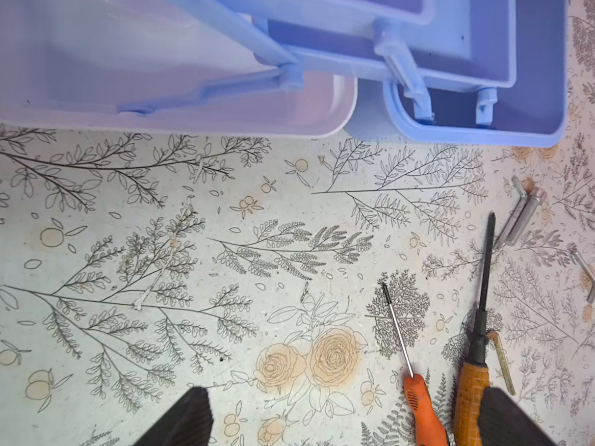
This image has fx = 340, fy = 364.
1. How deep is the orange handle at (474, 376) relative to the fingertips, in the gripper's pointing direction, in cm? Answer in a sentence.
To be level with the orange handle at (474, 376), the gripper must still advance 13.3 cm.
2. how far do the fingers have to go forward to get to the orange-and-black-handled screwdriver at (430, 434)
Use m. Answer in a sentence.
To be level with the orange-and-black-handled screwdriver at (430, 434), the gripper must still advance 0.101 m.
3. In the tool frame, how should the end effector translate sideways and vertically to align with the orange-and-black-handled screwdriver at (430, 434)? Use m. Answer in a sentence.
The sideways and vertical offset from the gripper's axis to the orange-and-black-handled screwdriver at (430, 434) is 0.067 m right and 0.174 m down.
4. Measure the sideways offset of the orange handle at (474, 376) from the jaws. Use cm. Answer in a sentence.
Lining my fingers up with the orange handle at (474, 376) takes a sideways move of 10.9 cm right.
